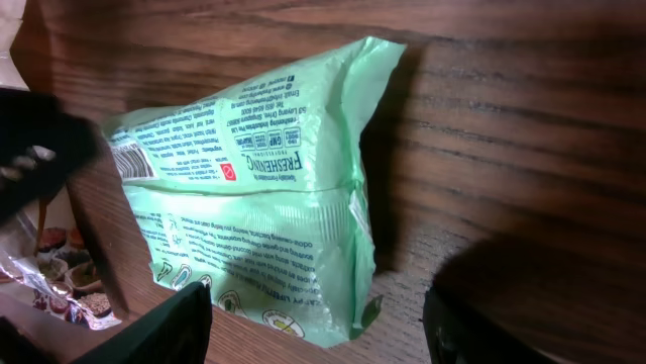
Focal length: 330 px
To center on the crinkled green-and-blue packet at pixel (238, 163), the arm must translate left.
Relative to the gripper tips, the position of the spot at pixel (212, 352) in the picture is lower.
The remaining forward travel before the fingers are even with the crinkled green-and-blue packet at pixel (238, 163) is 1.2 cm.
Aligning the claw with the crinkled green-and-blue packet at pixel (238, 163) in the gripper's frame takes 2.2 cm to the left and 3.8 cm up.
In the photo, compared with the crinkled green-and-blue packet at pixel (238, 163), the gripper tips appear lower.
